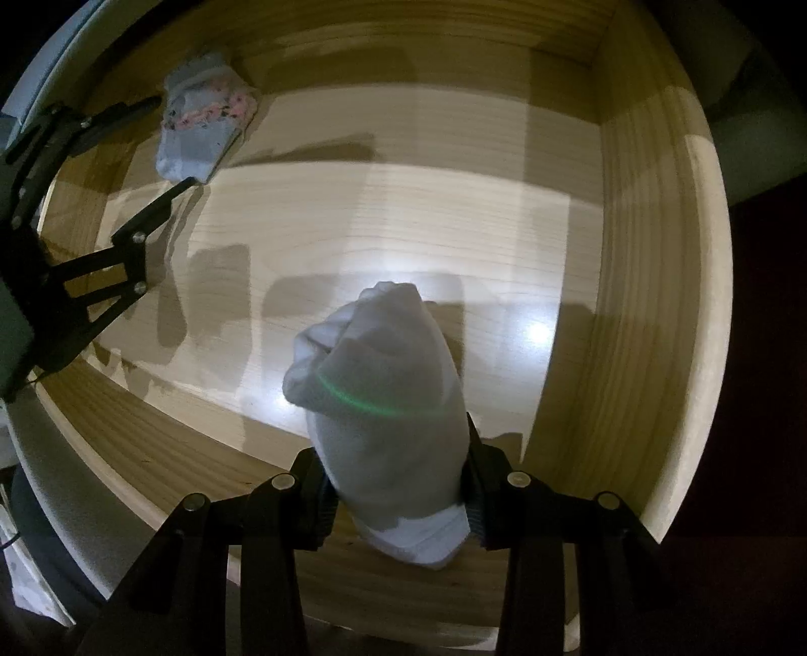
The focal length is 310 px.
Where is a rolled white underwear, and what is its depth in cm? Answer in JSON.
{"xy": [383, 404], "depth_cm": 7.8}
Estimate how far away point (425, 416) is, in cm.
8.2
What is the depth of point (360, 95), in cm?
13.3
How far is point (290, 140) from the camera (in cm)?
14.1
